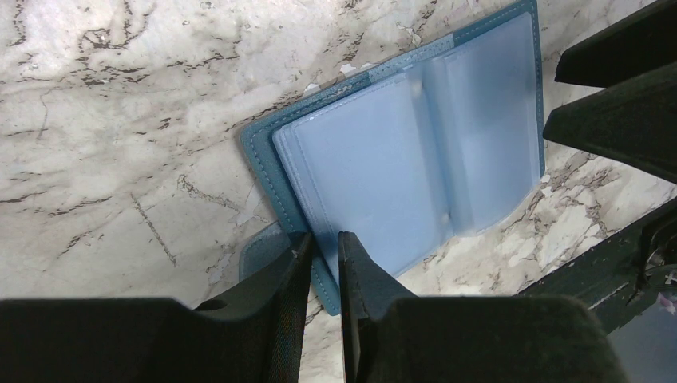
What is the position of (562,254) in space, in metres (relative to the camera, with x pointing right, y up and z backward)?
(0.168, -0.045, -0.261)

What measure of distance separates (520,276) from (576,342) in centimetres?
24.3

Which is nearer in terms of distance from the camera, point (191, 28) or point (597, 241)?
point (191, 28)

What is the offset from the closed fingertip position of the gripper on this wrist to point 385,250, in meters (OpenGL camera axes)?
(0.028, -0.008, -0.019)

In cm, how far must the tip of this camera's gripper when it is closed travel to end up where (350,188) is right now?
2.4

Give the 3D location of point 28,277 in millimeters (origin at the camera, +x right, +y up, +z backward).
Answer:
(-103, -27, -113)

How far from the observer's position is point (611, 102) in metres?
0.116

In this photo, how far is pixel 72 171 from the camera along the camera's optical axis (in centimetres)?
10.9

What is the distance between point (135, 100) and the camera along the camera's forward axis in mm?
111

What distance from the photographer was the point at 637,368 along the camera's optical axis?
1.352ft

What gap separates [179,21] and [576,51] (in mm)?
165

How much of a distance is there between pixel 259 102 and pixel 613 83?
15.9 cm

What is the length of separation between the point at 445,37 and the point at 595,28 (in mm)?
114

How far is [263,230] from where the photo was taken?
145 millimetres

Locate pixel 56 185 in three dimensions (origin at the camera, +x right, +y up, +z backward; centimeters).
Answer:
(-9.1, 0.3, -10.8)

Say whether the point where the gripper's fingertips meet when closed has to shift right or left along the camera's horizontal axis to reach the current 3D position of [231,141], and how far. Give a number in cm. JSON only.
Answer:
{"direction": "left", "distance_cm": 3.4}

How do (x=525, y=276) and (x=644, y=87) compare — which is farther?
(x=525, y=276)

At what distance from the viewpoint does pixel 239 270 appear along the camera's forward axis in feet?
0.479

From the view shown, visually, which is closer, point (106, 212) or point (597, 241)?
point (106, 212)

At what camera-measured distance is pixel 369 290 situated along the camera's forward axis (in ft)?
0.271

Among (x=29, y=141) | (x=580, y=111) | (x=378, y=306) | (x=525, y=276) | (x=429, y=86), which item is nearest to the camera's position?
(x=378, y=306)

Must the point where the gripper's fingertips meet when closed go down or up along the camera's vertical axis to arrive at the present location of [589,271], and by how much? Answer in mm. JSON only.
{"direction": "down", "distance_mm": 45}

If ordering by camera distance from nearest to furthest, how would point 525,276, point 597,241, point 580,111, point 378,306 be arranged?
1. point 378,306
2. point 580,111
3. point 525,276
4. point 597,241

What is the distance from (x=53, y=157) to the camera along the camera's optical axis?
10.6 cm

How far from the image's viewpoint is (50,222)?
0.364 feet

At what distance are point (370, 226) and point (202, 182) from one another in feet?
0.246

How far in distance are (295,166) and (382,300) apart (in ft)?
0.241
